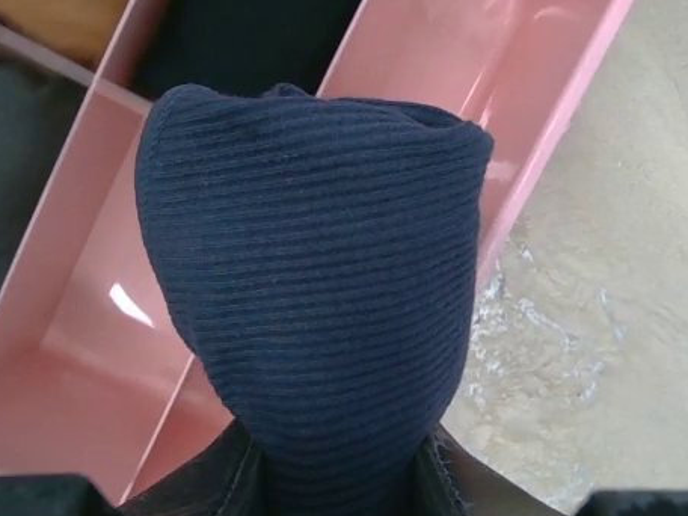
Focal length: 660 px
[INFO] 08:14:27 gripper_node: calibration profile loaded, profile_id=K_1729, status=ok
Find the depth of pixel 399,364. (Unit: inches) Format: JSON
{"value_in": 4.0}
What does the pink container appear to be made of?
Plastic
Between pixel 459,471 and the point seen at 320,272, how far is it, in inches? Format: JSON
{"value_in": 1.4}
How far off is the point seen at 320,272 from whoever took this picture, in inches? Format: JSON
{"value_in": 3.7}
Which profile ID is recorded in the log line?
K_1729
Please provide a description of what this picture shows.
A gripper holds a folded or rolled piece of ribbed navy fabric above a pink compartmented container, which rests on a pale, mottled surface.
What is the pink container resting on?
A pale, mottled surface
